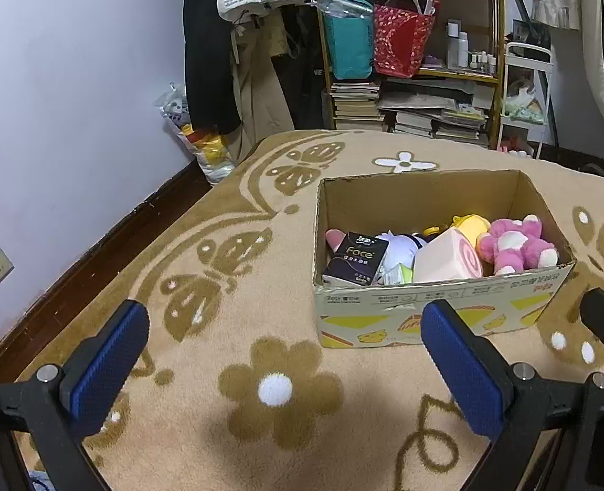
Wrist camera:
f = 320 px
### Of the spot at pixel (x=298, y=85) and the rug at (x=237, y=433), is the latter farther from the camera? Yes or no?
No.

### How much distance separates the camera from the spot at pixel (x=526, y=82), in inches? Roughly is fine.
Roughly 36 inches.

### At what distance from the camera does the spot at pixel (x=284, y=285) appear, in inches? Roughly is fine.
Roughly 15 inches.

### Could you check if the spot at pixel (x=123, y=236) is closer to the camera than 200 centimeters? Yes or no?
Yes.

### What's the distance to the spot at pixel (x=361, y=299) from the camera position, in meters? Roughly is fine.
Roughly 0.24 meters.

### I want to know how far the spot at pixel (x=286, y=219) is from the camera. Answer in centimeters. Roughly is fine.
Roughly 47 centimeters.

